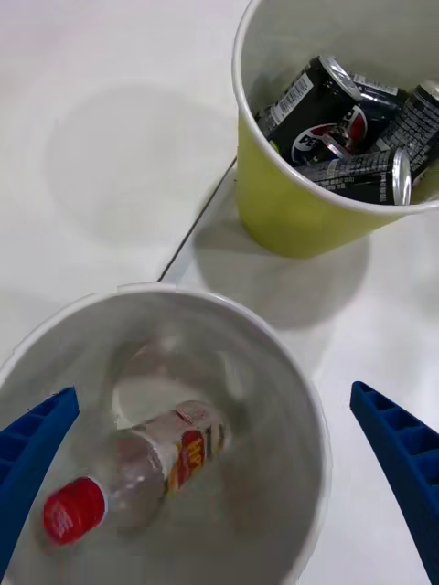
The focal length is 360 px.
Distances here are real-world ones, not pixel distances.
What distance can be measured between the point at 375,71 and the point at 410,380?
0.35 meters

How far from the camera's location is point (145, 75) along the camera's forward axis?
1.607 ft

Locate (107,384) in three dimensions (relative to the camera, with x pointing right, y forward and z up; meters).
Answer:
(-0.116, 0.376, -0.094)

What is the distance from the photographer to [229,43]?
0.51 metres

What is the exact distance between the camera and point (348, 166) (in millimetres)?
290

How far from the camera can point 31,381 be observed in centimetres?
23.4

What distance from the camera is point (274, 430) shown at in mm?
285

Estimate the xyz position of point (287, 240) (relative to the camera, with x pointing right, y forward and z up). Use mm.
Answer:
(73, 379, 56)

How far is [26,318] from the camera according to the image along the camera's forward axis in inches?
16.81

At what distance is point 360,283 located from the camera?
1.504 feet

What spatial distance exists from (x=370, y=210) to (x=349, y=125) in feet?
0.52

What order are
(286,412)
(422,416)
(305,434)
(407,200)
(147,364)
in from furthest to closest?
(422,416)
(147,364)
(407,200)
(286,412)
(305,434)

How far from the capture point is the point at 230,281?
45.3 centimetres

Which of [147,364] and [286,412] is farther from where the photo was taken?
[147,364]

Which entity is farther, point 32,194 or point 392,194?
point 32,194

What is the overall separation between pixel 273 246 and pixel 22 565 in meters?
0.36

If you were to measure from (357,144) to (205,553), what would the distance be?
38.5cm
